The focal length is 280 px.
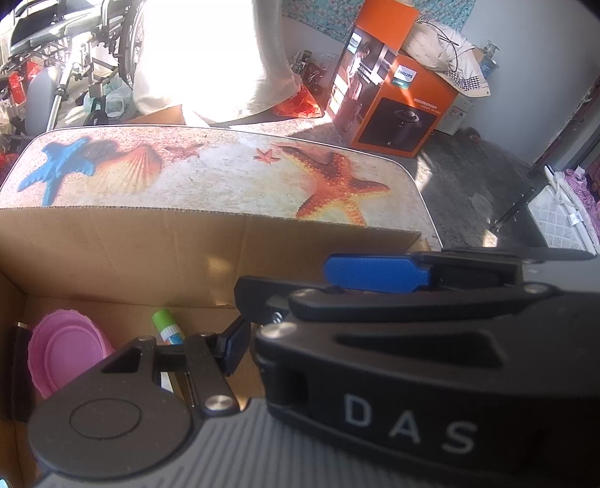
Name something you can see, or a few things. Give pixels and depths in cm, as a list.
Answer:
- green-capped glue stick (167, 327): 18.1 cm

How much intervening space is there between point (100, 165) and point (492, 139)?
10.169ft

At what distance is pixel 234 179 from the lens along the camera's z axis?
0.299m

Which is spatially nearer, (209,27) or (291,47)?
(209,27)

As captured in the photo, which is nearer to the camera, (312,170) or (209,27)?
(312,170)

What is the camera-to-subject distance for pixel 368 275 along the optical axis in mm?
142

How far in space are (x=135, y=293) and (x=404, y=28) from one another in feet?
3.955

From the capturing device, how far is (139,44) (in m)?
0.780

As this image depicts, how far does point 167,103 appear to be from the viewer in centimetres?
91.3

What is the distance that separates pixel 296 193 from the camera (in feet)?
1.024

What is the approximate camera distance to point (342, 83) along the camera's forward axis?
48.35 inches

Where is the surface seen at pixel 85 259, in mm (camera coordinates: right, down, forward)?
(-135, 2, 136)

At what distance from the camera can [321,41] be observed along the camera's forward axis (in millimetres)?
1353

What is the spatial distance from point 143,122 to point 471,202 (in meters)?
1.715

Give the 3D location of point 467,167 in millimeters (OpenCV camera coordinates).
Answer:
(1166, -625, 1661)

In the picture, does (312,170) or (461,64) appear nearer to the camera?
(312,170)

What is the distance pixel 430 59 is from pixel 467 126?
1590 millimetres

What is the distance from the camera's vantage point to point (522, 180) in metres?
2.102
